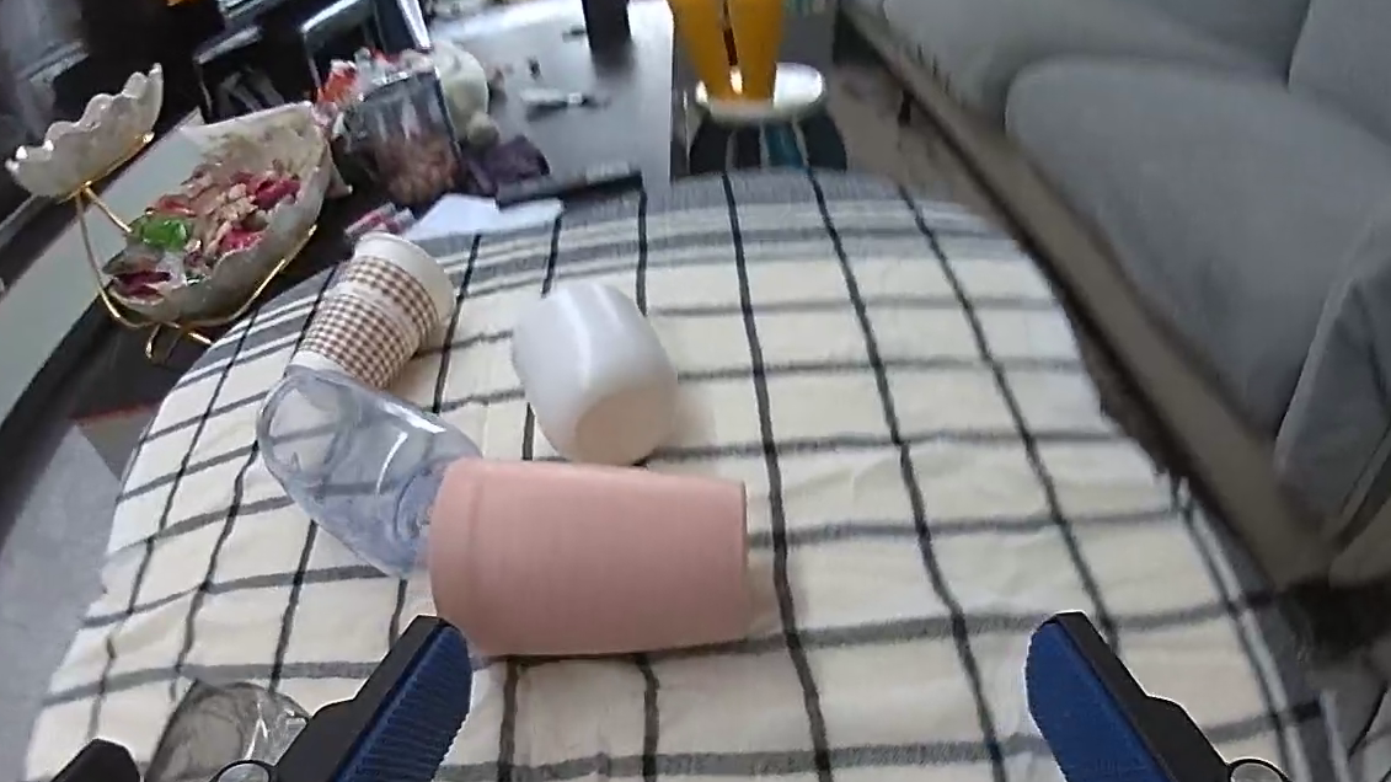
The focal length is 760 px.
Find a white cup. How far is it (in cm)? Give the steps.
Pixel: (589, 362)
Opposite edges: (532, 406), (659, 343)
Span in pixels = √((659 - 532)² + (406 - 343)²) = 142 px
Real span ≈ 6.2 cm
Distance from the camera = focal length × real span / span in pixels = 760 × 6.2 / 142 = 33.2 cm
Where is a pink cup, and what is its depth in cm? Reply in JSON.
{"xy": [541, 556], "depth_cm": 23.9}
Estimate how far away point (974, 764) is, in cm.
23.0
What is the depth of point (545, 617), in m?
0.242
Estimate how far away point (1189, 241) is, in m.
0.652
